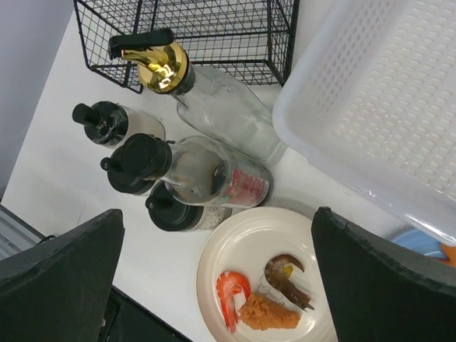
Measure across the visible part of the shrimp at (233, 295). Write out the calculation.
Real span ≈ 7.8 cm
Edge pixels: (233, 271), (233, 333)
Span in pixels = 333 - 271 = 62 px
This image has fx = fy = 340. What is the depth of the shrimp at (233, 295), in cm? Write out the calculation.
Distance from the camera = focal length · real span / span in pixels = 340 · 7.8 / 62 = 42.8 cm
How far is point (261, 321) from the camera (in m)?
0.396
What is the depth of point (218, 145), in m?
0.306
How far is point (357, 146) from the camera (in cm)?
41.0
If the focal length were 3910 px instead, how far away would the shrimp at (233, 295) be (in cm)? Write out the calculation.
Distance from the camera = focal length · real span / span in pixels = 3910 · 7.8 / 62 = 491.9 cm
